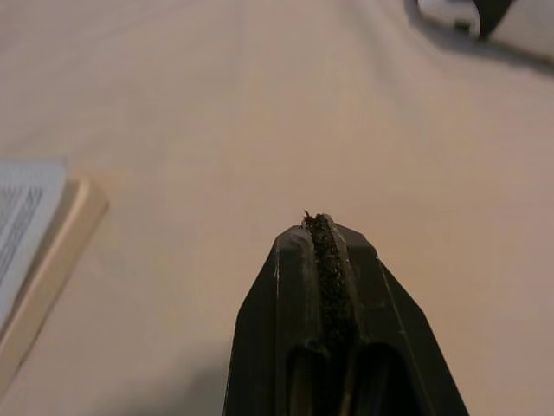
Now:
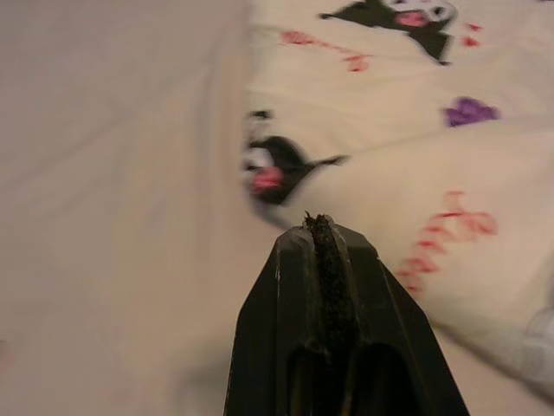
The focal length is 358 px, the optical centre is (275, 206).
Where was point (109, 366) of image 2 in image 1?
[286, 214]
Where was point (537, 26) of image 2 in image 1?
out of view
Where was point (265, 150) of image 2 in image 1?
out of view
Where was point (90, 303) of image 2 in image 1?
[229, 146]
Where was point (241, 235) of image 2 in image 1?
[436, 66]
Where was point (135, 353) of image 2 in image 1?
[325, 197]
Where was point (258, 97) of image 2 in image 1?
out of view
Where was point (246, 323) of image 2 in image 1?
on the gripper
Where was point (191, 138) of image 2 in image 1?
out of view
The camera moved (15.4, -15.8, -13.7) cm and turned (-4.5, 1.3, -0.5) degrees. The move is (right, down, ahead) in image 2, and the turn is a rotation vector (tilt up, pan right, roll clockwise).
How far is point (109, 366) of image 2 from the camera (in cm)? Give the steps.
In image 1: (286, 214)
Lens distortion: small
With the camera's turn undone = (286, 214) rotated by (4.5, -1.3, 0.5) degrees = (278, 186)
Shift in y = 186 − 366 = -180 px
Pixels from centre = 186 − 206 = -20 px
Depth = (focal length × move down − pixels from centre × move ahead) / shift = (358 × (-15.8) − (-20) × (-13.7)) / (-180) = (-5656.4 − 274) / (-180) = -5930.4 / (-180) = 32.9 cm
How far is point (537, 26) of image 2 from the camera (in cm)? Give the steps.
In image 1: out of view, so can't triangulate
Depth ≈ 54.3 cm
